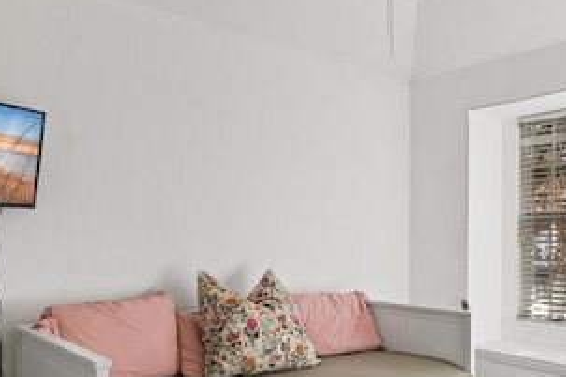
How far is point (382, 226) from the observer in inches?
158

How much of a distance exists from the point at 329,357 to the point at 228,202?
1.02m

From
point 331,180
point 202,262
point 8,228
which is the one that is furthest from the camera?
point 331,180

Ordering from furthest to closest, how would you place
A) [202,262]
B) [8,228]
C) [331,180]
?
1. [331,180]
2. [202,262]
3. [8,228]

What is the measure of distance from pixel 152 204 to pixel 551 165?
265 cm

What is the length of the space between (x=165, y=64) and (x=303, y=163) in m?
1.00

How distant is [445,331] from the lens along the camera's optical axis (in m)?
2.98

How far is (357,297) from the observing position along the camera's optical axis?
11.3ft

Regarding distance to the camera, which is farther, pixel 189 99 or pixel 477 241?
pixel 477 241

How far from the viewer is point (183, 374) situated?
8.63 feet

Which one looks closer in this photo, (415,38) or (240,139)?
(240,139)

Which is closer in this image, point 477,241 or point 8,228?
point 8,228

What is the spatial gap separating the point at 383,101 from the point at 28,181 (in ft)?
7.98

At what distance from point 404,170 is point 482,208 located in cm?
63

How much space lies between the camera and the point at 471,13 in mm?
3573

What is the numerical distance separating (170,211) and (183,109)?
544 mm

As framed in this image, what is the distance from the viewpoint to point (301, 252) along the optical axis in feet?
11.6

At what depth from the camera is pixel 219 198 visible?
3.23 metres

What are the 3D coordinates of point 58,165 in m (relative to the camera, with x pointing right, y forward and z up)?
(-1.00, 2.75, 0.09)

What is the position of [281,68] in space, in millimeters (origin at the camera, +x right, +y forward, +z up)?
(3, 3560, 699)

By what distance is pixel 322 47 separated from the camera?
3.69 meters

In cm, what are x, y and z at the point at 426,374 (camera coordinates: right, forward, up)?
(70, 269, -91)

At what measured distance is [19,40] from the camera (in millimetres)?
2705
